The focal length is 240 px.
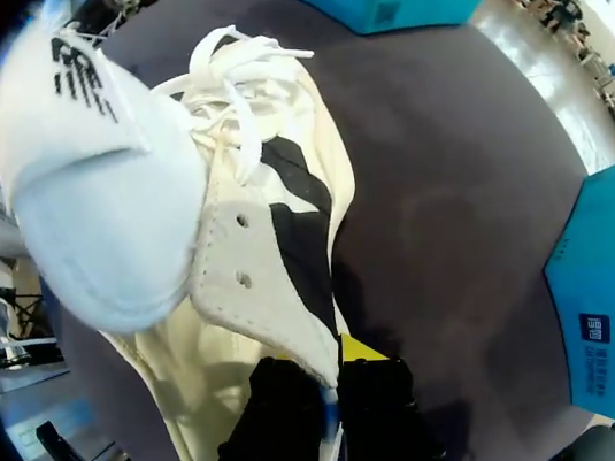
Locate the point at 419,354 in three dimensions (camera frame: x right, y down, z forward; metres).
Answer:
(0.103, 0.117, 0.188)

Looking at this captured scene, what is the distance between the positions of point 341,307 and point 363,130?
0.174m

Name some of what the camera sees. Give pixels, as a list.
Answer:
- shoe (179, 228)

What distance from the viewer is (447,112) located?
23.5 centimetres

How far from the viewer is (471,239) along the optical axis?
0.207 m

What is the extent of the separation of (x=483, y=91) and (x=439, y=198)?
0.222 metres

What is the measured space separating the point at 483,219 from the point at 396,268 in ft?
0.394

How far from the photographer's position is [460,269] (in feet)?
0.663

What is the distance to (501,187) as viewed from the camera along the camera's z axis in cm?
21.8

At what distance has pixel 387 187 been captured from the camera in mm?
218

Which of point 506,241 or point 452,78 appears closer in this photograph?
point 506,241

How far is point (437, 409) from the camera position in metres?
0.175

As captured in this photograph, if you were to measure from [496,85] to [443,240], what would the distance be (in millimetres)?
307

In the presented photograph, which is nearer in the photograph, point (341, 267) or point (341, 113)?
point (341, 267)

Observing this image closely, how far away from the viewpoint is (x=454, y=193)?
21.6 centimetres

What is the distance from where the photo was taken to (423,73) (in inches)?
9.72

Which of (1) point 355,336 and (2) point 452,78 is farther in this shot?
(2) point 452,78

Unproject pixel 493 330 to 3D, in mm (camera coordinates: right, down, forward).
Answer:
(200, 107, 188)
